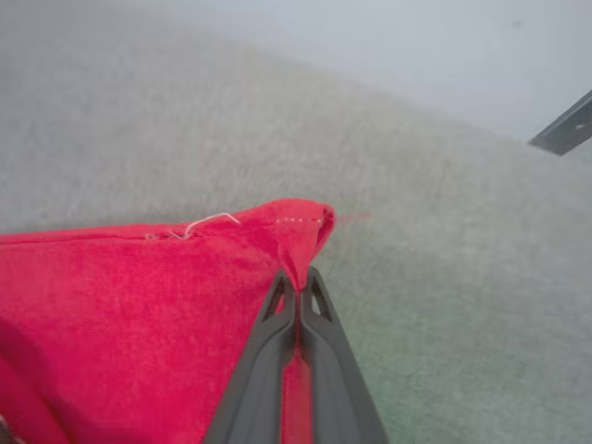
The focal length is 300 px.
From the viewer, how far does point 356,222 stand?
14.2cm

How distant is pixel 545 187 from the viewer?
146 millimetres

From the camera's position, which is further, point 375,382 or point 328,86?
point 328,86

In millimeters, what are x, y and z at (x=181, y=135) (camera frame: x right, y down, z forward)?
(-61, -46, 165)

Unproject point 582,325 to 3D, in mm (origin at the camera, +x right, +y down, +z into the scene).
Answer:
(121, 43, 121)

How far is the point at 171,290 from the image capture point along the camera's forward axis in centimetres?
13.0

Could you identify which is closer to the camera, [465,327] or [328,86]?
[465,327]

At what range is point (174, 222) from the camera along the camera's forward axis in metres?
0.146

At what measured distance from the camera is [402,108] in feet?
0.547

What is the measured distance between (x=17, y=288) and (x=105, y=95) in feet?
0.378

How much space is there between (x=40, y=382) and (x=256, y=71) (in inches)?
7.58

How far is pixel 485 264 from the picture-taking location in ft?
0.433

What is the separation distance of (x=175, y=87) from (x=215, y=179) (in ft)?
0.222

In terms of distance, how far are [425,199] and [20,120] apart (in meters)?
0.232

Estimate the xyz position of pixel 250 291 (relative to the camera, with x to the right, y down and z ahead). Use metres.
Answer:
(-0.018, 0.028, 0.122)

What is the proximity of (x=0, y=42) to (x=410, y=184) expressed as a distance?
28.8 centimetres

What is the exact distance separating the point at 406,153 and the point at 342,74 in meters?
0.061

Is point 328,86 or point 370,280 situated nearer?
point 370,280

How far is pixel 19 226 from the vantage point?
5.98 inches

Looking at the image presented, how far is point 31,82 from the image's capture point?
189 millimetres

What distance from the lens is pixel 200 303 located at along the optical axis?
12.6 cm
